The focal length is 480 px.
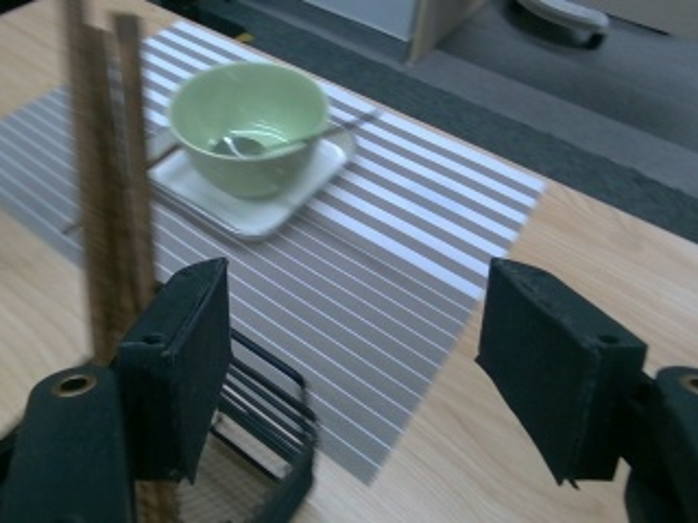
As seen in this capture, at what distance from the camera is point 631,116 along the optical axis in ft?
4.861

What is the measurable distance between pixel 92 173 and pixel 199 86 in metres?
0.254

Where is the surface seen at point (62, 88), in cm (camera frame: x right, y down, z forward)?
(-28.9, -17.5, 45.6)

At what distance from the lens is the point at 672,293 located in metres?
0.363

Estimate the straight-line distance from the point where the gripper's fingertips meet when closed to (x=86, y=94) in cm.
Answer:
10.8

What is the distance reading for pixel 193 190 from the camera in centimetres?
38.3

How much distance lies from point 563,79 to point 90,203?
5.674 feet

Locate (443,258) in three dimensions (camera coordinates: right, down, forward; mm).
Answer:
(71, -3, 365)

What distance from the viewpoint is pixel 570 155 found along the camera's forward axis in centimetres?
135.6

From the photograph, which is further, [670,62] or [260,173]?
[670,62]

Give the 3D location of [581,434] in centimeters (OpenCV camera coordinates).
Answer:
(3.4, 2.6, 7.3)

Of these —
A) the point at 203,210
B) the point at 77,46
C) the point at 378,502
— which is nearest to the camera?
the point at 77,46

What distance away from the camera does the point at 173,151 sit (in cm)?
40.9

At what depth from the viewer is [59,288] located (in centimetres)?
32.2

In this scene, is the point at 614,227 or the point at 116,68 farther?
the point at 614,227

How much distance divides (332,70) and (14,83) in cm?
119.5

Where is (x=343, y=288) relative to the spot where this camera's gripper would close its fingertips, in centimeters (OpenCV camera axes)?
(-0.6, 1.3, 22.9)

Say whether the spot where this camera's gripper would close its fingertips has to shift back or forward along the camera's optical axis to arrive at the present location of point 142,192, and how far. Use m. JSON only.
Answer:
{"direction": "forward", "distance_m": 0.044}

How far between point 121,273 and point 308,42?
1661mm

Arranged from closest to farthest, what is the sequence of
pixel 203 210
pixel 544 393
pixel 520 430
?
pixel 544 393, pixel 520 430, pixel 203 210

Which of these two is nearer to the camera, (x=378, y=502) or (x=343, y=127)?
(x=378, y=502)

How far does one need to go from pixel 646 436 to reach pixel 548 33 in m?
2.002

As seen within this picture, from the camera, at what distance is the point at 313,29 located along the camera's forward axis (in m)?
1.686

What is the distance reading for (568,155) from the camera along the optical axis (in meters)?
1.356

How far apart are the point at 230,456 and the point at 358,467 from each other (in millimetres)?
74

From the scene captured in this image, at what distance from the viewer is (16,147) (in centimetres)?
40.3

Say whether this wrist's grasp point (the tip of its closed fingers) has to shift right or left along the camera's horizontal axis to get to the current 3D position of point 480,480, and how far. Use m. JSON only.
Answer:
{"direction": "right", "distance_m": 0.073}
